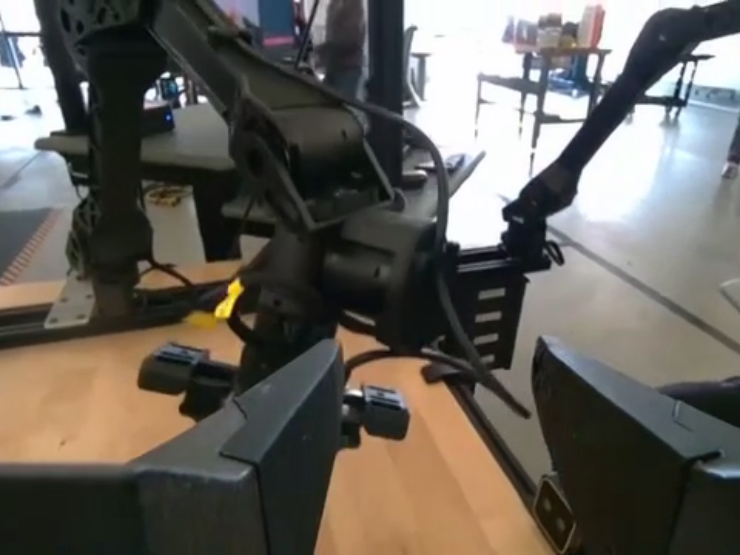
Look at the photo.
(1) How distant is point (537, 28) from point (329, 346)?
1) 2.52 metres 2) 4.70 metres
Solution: 2)
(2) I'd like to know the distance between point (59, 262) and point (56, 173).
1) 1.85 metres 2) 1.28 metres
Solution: 1)
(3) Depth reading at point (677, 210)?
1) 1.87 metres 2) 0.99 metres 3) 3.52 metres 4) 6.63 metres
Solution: 3)
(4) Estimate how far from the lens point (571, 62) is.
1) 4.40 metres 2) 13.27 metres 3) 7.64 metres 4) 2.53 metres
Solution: 1)
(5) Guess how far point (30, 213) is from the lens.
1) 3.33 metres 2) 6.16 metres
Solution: 1)
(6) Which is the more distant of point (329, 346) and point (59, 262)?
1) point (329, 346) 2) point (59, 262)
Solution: 2)
